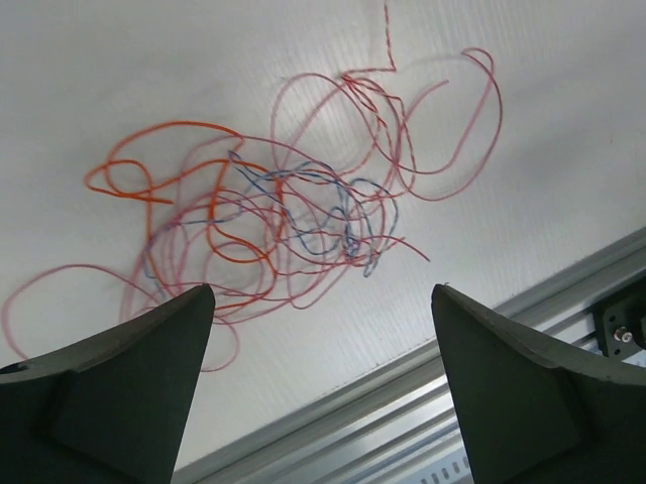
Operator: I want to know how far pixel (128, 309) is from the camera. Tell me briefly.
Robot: Around 0.267 m.
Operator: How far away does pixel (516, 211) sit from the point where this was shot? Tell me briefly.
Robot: Roughly 0.295 m.
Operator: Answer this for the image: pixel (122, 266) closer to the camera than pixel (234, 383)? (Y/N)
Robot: Y
